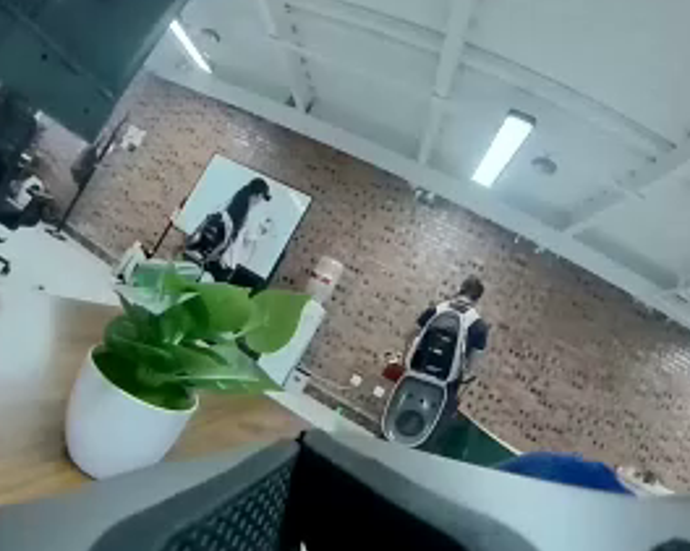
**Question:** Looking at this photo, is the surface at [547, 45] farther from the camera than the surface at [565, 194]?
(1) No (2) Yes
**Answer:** 1

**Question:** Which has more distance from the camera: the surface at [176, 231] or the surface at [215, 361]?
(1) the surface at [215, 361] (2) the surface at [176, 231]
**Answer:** 2

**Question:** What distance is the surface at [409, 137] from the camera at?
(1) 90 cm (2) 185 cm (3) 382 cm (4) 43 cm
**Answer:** 3

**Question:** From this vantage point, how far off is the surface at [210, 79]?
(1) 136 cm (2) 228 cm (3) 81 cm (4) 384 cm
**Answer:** 4

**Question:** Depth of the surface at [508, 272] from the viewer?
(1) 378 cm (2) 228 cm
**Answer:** 1

